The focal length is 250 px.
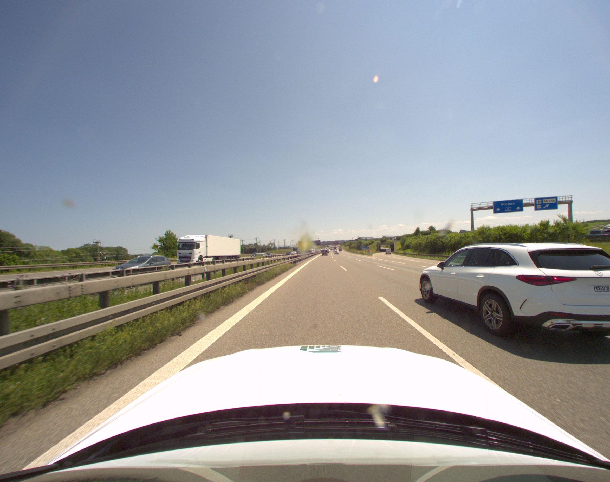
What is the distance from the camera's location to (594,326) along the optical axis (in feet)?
8.73

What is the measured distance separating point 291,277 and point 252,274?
11.2ft

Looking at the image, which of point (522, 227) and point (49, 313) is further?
point (522, 227)

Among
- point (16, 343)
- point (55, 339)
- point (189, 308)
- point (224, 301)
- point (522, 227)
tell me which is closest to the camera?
point (16, 343)

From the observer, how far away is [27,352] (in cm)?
277

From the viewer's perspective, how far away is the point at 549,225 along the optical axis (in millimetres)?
24362

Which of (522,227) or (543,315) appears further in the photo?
(522,227)

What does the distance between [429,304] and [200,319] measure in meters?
5.92

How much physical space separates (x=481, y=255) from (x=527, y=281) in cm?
145

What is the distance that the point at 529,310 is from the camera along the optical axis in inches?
137

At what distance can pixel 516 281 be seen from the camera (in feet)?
12.4

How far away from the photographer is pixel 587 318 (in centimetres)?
273

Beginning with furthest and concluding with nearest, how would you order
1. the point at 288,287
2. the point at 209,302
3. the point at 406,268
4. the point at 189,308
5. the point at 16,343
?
the point at 406,268 > the point at 288,287 > the point at 209,302 > the point at 189,308 > the point at 16,343

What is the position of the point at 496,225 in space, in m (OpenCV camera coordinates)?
(24.04, -1.91, 30.57)

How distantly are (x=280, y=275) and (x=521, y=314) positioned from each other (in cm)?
1391

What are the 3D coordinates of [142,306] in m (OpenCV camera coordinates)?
(-2.95, 1.19, 4.71)

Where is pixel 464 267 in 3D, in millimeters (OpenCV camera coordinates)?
(3243, 537, 4967)

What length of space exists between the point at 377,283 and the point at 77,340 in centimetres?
1025

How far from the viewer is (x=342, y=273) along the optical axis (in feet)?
55.7

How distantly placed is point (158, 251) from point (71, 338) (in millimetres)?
59300

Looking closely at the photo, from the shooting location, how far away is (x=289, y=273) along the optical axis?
1726cm

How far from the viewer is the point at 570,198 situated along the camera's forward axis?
47.2 meters
